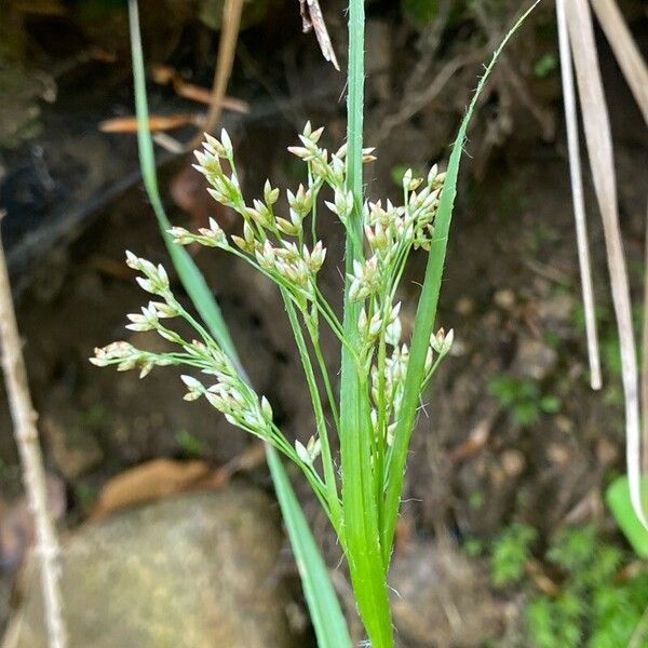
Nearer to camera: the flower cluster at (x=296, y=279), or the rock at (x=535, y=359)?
the flower cluster
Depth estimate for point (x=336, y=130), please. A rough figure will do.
Its depth is about 296 mm.
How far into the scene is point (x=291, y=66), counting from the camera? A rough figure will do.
About 296 mm from the camera.
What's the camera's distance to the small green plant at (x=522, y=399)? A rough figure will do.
It's 316 mm away.
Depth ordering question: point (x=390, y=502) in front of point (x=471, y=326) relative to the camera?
yep
